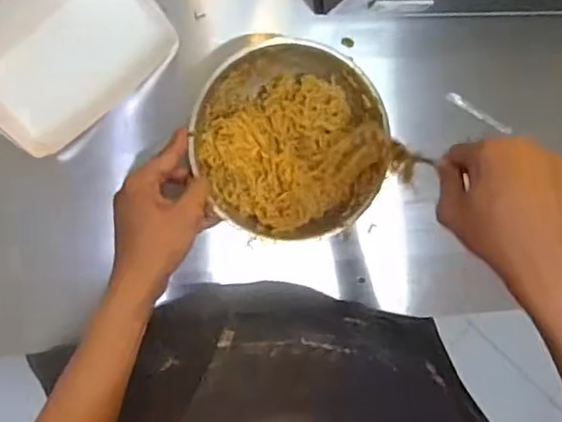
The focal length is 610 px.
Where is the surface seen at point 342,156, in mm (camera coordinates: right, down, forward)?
(60, -56, 598)

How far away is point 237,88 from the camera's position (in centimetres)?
62.6

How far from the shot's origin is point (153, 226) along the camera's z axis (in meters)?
0.501

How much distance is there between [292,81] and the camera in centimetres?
63.2

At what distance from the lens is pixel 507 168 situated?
42.0cm

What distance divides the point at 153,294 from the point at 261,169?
0.576ft

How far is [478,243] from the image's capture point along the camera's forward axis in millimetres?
437

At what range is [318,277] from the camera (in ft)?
4.166

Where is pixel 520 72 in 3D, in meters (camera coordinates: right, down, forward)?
(0.533, -0.314, 1.350)

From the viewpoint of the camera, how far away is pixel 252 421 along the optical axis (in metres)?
0.421

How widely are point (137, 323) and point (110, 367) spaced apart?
0.122ft

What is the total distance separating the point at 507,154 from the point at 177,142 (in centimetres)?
28.8

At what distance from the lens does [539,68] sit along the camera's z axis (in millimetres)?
1309

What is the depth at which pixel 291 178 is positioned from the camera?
598 millimetres

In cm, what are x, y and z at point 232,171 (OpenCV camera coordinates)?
(-4.8, -4.1, 60.5)
